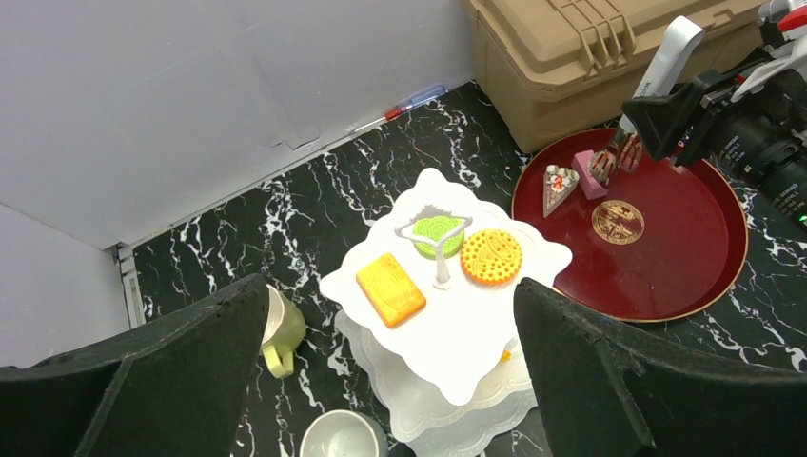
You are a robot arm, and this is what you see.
Query: Which way along the image's horizontal axis does the white three-tier scalloped cake stand seen at (458, 397) need to go to meet the pale yellow-green mug? Select left or right.
(a) left
(b) right
Result: a
Query: The white three-tier scalloped cake stand seen at (458, 397) remains still. In the picture, must the orange rectangular pastry travel down or up to get to it?
(a) up
(b) down
Result: b
Query: In comparison to the pale yellow-green mug, how is the white three-tier scalloped cake stand seen at (458, 397) placed relative to the camera: closer or farther?
(a) farther
(b) closer
Result: b
Query: Does the orange rectangular pastry stay within the width that fits between gripper fingers opened to 0.01 m?
(a) Yes
(b) No
Result: b
